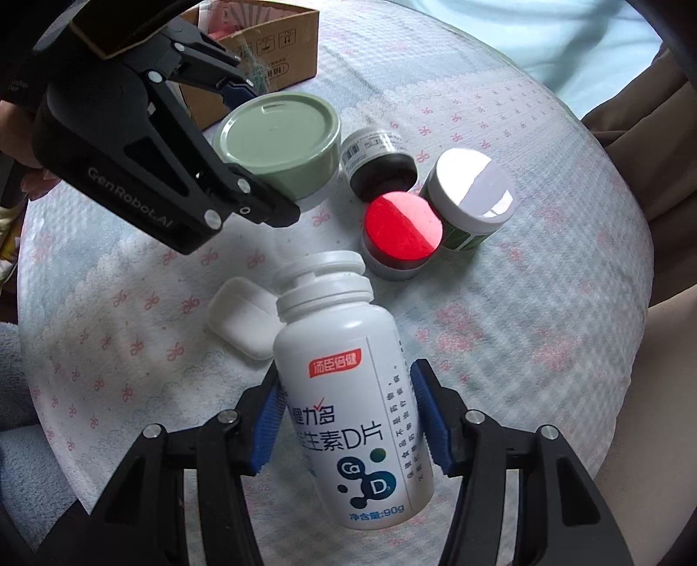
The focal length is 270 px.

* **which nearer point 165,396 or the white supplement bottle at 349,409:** the white supplement bottle at 349,409
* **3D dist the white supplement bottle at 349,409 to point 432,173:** 6.3 inches
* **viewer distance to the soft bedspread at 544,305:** 7.7 inches
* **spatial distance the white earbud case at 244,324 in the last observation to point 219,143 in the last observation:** 4.4 inches
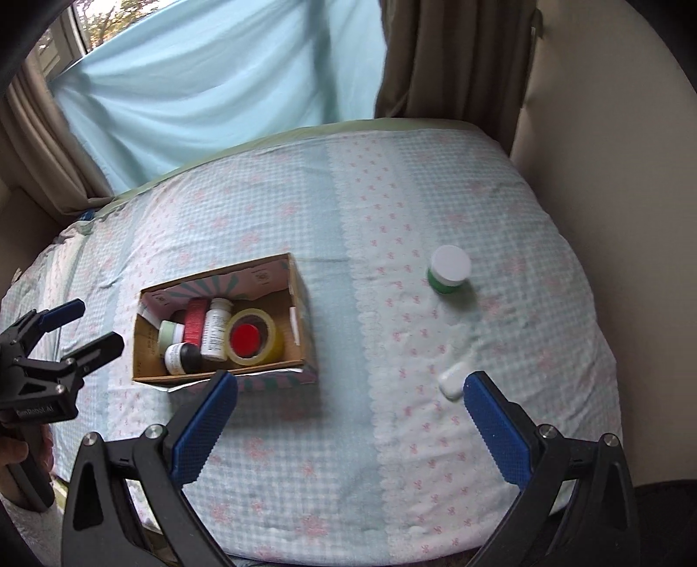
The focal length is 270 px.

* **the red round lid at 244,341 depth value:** 15.9 inches
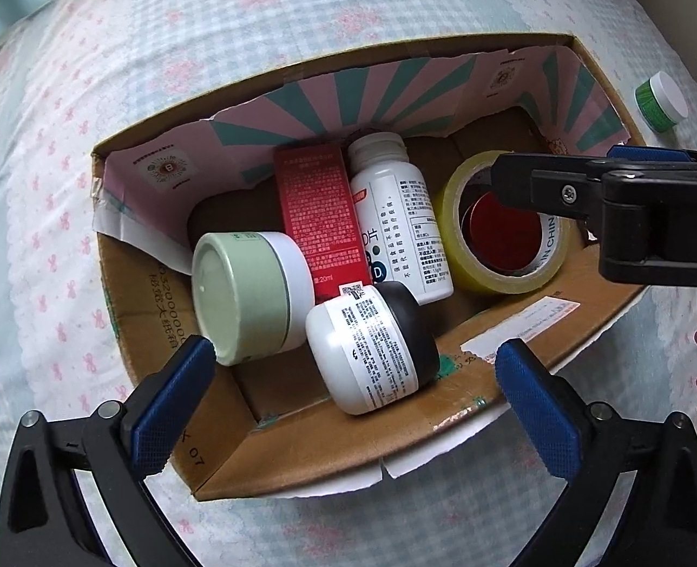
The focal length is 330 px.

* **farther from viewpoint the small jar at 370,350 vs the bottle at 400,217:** the bottle
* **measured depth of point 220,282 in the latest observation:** 6.0 inches
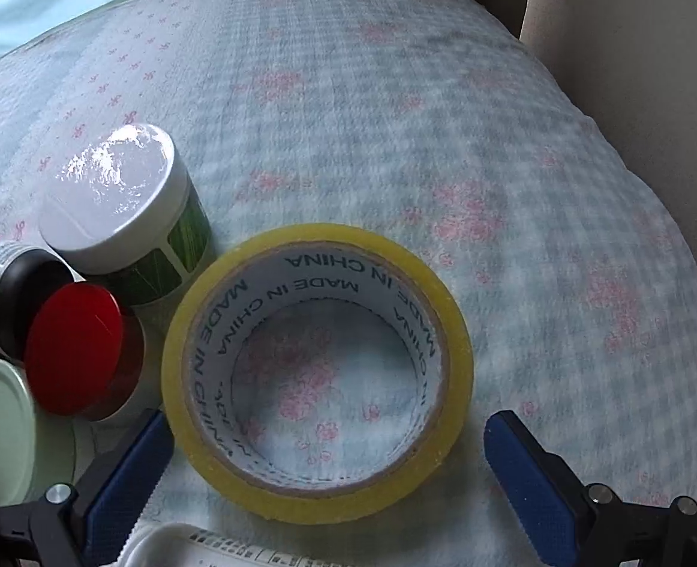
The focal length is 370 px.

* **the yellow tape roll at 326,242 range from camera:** 4.9 inches
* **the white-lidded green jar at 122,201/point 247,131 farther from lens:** point 247,131
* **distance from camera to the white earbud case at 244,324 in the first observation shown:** 6.4 inches
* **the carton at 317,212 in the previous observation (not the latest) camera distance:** 7.2 inches
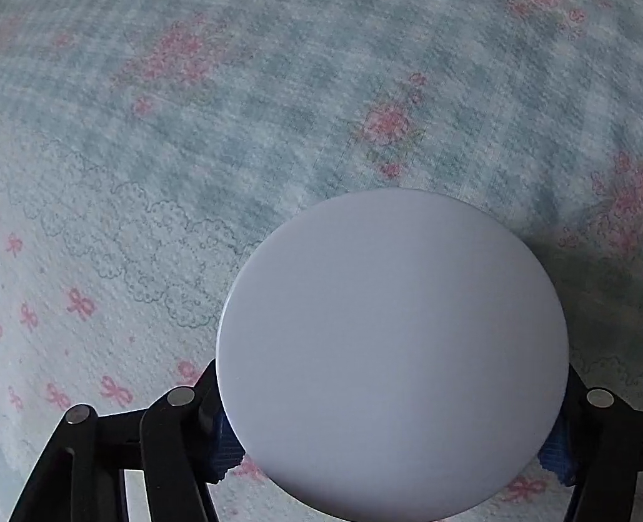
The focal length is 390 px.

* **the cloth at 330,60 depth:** 4.2 inches
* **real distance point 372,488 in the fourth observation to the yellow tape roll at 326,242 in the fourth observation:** 3.1 inches
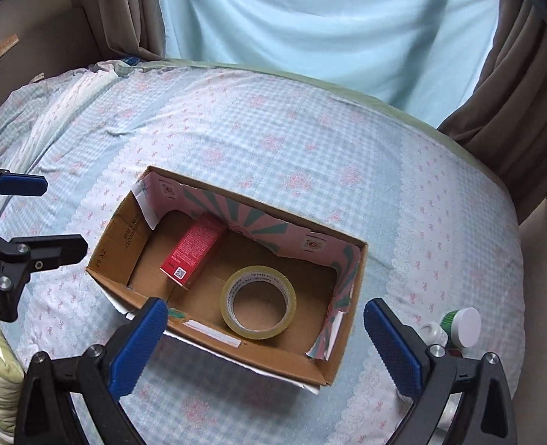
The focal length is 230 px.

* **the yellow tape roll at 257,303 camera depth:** 12.4 inches
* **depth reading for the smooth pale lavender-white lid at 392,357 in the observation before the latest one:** 2.6 inches
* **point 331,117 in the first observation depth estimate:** 4.4 inches
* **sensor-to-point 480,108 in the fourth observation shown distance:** 8.9 inches
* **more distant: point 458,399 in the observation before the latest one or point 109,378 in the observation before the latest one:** point 109,378 in the observation before the latest one
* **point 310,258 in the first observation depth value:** 3.7 inches
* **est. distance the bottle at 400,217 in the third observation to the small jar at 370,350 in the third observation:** 3.2 inches
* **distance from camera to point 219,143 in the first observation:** 4.1 inches
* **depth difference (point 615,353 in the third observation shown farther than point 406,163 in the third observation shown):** 1.6 inches
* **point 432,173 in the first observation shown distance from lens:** 6.5 inches
